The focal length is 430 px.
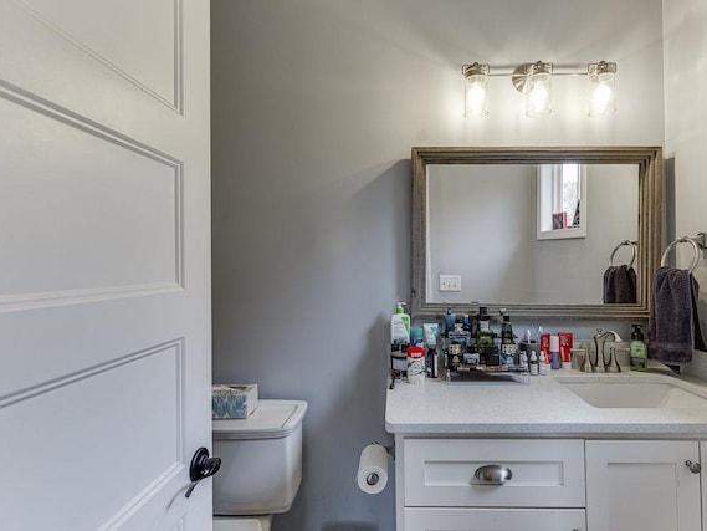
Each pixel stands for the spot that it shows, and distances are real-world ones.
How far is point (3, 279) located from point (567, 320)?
1740mm

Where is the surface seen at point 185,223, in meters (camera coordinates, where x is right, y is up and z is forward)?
(-0.33, 0.08, 0.86)

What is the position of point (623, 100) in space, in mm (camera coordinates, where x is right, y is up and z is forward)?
(1077, 660, 1695)

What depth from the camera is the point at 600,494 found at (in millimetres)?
1117

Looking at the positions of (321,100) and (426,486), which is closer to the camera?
(426,486)

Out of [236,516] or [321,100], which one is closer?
[236,516]

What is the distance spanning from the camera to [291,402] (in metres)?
1.71

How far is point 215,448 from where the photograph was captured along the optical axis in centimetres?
146

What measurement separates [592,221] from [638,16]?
0.84 meters

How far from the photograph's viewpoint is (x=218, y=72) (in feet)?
5.81

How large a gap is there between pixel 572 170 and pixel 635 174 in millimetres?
254

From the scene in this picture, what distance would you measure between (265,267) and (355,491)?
966 mm

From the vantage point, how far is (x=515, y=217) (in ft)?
5.61

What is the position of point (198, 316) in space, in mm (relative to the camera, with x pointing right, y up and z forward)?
(-325, -107, 907)

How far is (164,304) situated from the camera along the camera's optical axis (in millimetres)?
778

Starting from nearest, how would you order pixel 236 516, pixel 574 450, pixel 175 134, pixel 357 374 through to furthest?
1. pixel 175 134
2. pixel 574 450
3. pixel 236 516
4. pixel 357 374

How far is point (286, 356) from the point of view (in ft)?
5.74

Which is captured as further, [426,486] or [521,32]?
[521,32]

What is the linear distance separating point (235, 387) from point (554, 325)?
1264 millimetres

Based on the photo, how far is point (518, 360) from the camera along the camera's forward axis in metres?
1.55

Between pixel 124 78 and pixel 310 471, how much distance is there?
1.55 m

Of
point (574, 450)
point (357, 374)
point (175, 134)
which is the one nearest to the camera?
point (175, 134)

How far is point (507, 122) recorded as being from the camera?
67.5 inches
